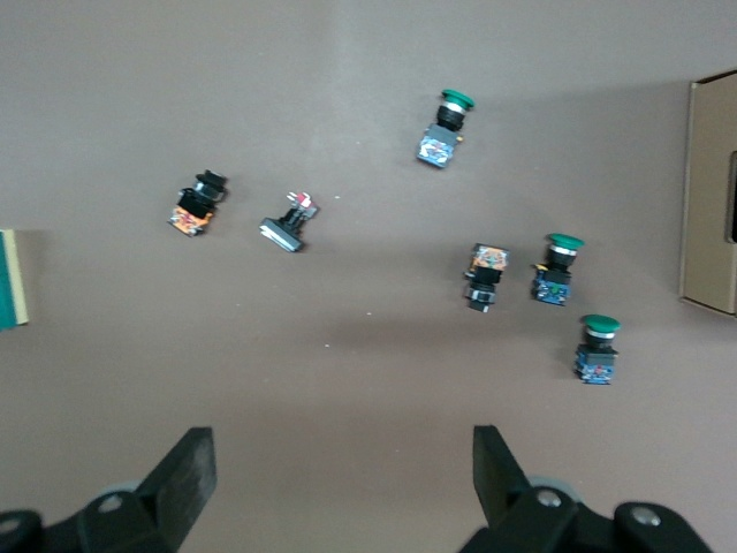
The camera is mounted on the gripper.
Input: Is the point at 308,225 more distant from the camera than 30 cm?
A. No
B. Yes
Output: B
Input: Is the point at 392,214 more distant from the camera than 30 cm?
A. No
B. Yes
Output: B
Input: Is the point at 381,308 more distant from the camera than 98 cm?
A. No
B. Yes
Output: A
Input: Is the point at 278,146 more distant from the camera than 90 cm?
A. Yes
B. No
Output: B
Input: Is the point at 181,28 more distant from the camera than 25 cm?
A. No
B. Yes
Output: B
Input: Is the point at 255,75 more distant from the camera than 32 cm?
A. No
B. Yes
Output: B
